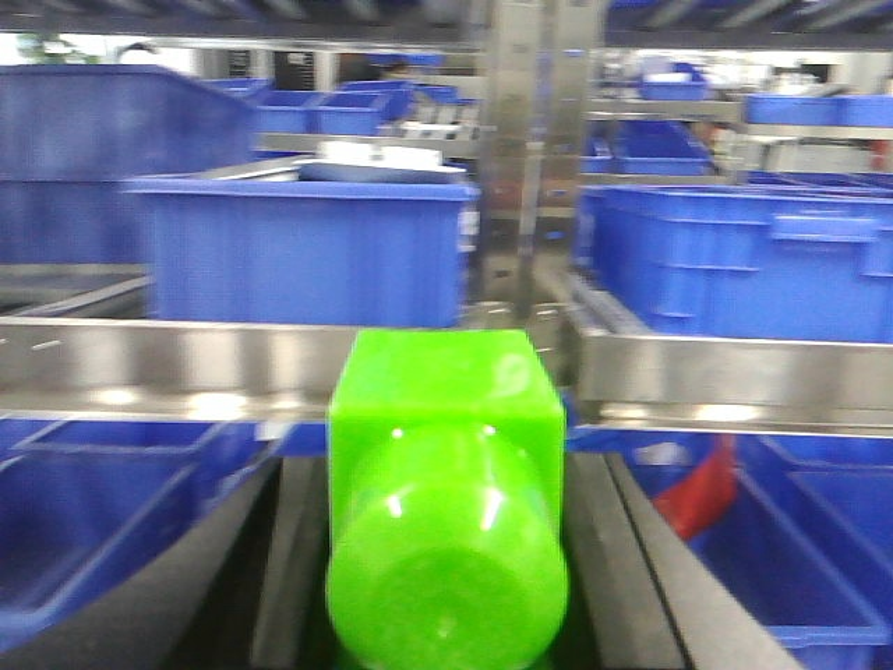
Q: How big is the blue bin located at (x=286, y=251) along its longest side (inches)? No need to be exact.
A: 13 inches.
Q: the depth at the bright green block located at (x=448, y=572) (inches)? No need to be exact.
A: 3 inches.
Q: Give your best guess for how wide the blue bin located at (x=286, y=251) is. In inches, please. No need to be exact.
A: 6 inches.
